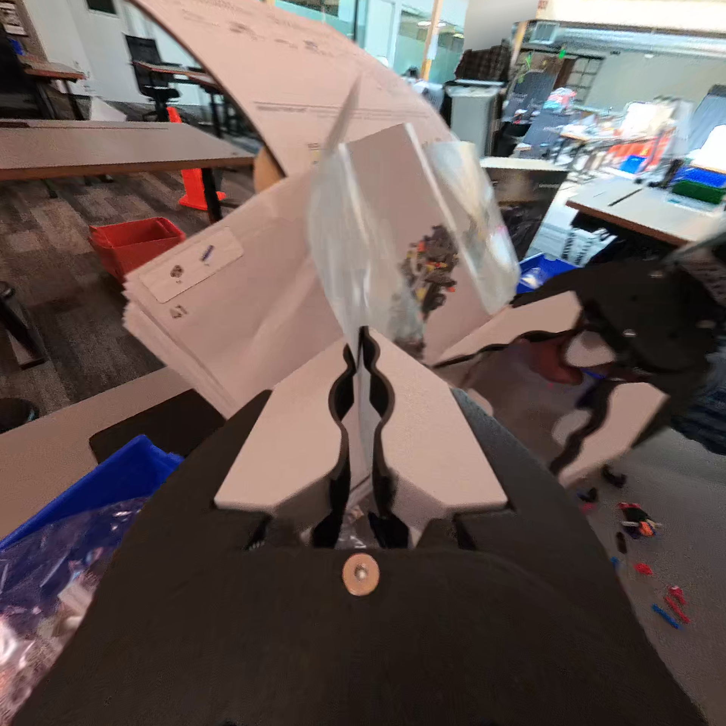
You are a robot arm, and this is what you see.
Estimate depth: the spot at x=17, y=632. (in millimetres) 172 millimetres
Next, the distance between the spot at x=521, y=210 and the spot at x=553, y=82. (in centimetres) 654.0 centimetres
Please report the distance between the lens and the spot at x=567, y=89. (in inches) 190.8 inches
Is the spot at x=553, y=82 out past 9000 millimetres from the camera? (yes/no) No
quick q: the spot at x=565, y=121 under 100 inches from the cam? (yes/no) No
